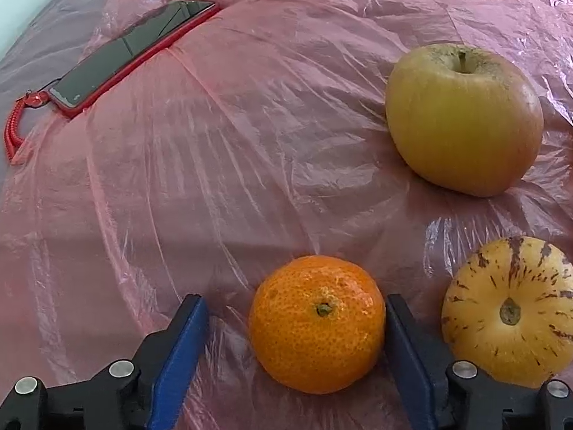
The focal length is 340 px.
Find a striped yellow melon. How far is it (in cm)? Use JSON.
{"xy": [513, 311], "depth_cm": 8.6}
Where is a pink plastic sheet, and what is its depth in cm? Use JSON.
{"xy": [261, 171], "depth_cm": 14.2}
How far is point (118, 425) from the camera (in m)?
0.055
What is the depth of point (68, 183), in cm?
14.6
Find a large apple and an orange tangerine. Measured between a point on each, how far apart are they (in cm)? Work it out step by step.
Large apple: pixel (463, 129), depth ≈ 11.2 cm
Orange tangerine: pixel (317, 325), depth ≈ 9.1 cm
Offset across the image ≈ 8.3 cm
Depth offset = 11.2 − 9.1 = 2.1 cm
Straight-line distance = √(offset across the image² + depth offset²) = √(8.3² + 2.1²) = 8.6 cm
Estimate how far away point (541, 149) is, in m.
0.146
